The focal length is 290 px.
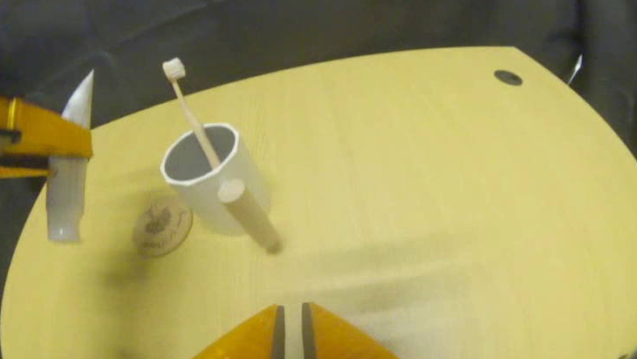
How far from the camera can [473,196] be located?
26.5cm

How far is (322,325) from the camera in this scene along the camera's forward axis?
0.12 m

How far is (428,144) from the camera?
1.062 ft

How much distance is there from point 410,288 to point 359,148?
19.4cm

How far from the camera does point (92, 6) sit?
0.34 m

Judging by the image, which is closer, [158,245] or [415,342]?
[415,342]

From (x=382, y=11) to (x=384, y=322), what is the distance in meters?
0.56

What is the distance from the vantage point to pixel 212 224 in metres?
0.27

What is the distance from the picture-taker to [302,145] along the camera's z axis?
36.1 cm

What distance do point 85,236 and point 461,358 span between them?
500mm

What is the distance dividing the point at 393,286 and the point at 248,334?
149 millimetres

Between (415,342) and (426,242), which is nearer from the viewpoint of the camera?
(415,342)

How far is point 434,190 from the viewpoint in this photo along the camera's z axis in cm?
27.9

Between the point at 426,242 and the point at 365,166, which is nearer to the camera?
the point at 426,242

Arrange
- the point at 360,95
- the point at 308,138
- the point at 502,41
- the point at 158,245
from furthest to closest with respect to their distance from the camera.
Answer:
the point at 502,41, the point at 360,95, the point at 308,138, the point at 158,245

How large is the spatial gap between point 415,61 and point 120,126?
2.107ft

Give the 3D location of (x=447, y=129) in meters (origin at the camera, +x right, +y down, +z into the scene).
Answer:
(0.169, -0.072, 0.335)

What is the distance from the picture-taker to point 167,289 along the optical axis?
0.25m

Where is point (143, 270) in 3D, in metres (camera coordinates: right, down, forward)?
(-0.201, 0.122, 0.266)

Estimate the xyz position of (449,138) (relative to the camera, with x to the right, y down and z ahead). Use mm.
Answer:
(167, -58, 324)

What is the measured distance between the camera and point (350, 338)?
0.349ft

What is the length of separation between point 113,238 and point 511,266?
1.558ft

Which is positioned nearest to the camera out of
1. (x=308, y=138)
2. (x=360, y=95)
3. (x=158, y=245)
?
(x=158, y=245)
